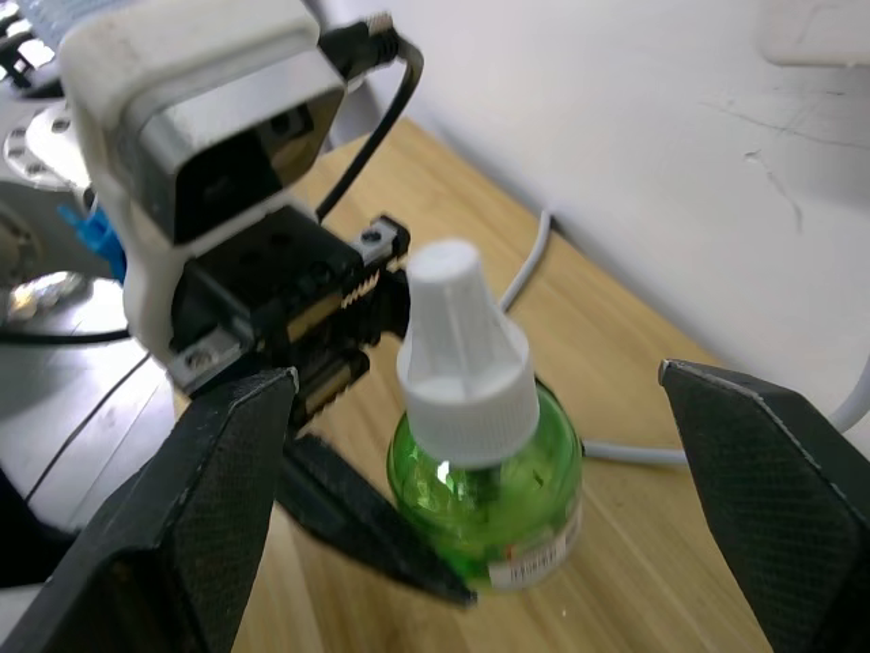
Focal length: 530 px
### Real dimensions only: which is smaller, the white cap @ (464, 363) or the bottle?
the white cap

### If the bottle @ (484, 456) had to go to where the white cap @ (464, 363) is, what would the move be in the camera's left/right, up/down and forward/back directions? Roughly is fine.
left 5 mm, up 21 mm, back 10 mm

